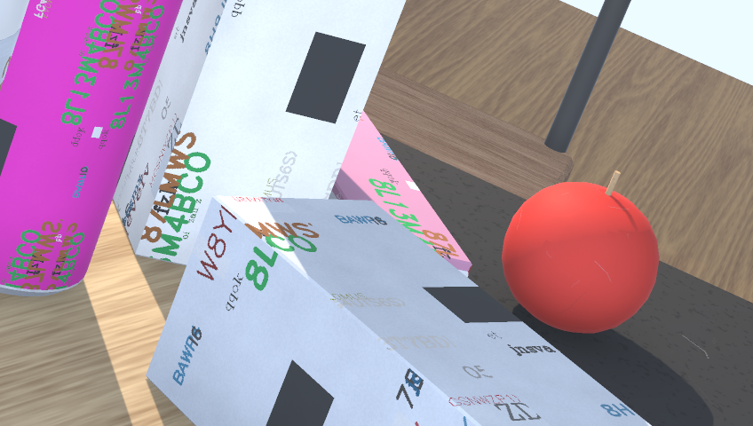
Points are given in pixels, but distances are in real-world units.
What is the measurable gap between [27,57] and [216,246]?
0.287ft

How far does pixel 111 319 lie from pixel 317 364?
117 millimetres

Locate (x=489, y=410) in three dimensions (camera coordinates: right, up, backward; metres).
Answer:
(0.033, -0.057, -0.650)

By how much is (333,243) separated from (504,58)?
157.16 inches

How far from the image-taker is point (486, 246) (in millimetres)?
980

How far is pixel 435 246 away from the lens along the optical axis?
86.0 cm

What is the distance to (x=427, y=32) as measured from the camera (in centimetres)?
465.5

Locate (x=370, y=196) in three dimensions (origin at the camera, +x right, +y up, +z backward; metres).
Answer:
(-0.002, 0.006, -0.884)

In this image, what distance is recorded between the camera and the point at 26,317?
29.76 inches

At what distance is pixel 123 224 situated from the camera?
85.4cm

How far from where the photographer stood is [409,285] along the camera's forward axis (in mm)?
715

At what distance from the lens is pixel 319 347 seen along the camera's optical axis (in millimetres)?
686

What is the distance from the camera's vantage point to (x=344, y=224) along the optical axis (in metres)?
0.74

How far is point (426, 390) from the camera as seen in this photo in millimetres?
653

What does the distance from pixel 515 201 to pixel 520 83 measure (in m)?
3.53

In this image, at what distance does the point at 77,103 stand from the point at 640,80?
4254 millimetres

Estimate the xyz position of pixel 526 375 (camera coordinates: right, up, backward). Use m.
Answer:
(0.045, -0.049, -0.682)

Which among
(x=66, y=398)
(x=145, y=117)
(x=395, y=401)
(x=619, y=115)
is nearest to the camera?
(x=395, y=401)

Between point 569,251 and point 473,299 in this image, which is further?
point 569,251

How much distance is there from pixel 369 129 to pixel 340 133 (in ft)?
0.41

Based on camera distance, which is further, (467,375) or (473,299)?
(473,299)

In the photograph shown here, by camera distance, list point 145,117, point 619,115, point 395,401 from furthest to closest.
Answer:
point 619,115, point 145,117, point 395,401
